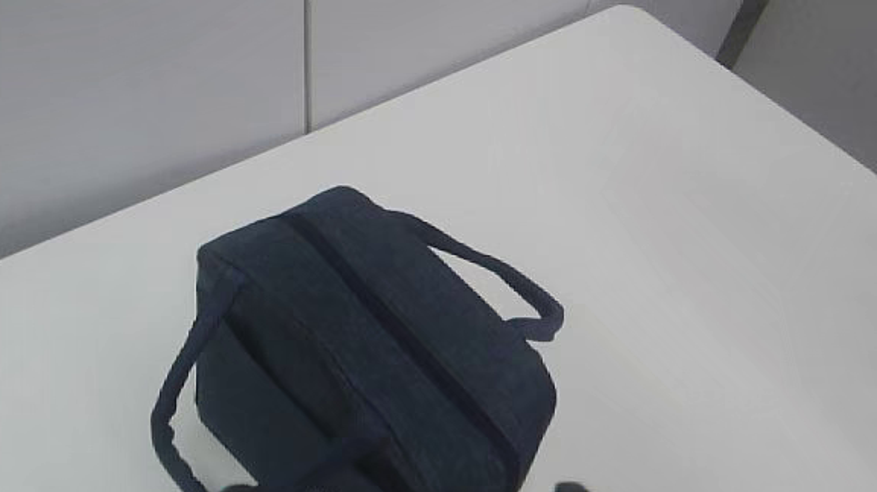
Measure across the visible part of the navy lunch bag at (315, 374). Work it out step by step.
Actual size ≈ 19.9 cm
Endpoints: (198, 314), (522, 482)
Apparent size = √((522 − 198)² + (482 − 314)²) = 365 px
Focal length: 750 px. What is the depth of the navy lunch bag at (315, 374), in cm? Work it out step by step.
Depth = focal length × actual size ÷ apparent size = 750 × 19.9 ÷ 365 = 40.9 cm
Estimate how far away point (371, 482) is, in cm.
39.7
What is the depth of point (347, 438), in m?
0.390
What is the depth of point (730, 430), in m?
0.579
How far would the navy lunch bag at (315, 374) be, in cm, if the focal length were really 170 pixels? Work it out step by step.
Depth = focal length × actual size ÷ apparent size = 170 × 19.9 ÷ 365 = 9.3 cm
